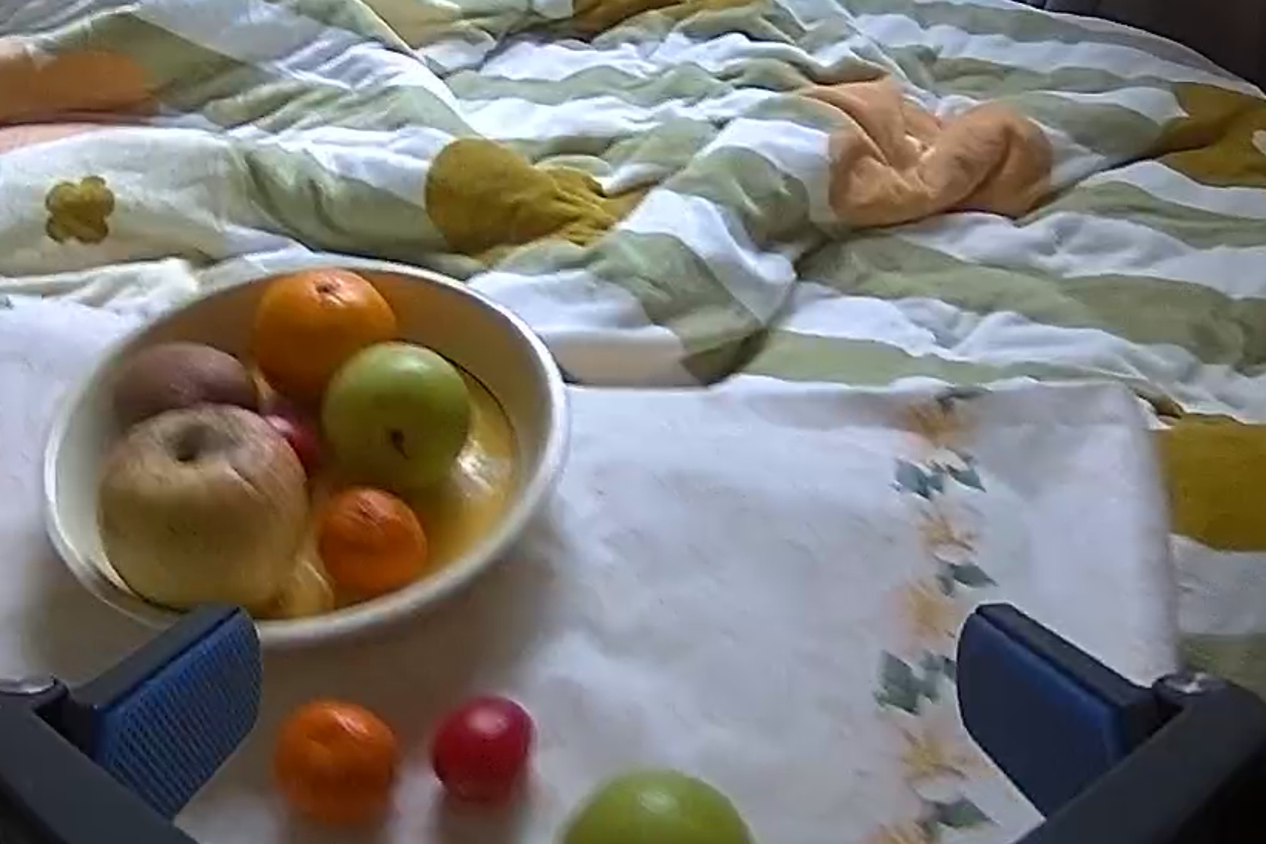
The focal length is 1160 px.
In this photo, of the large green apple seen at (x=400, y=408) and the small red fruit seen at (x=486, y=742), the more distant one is the large green apple.
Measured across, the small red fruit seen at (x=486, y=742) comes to 0.029m.
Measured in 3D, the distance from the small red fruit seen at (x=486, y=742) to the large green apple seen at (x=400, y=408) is 0.125m.
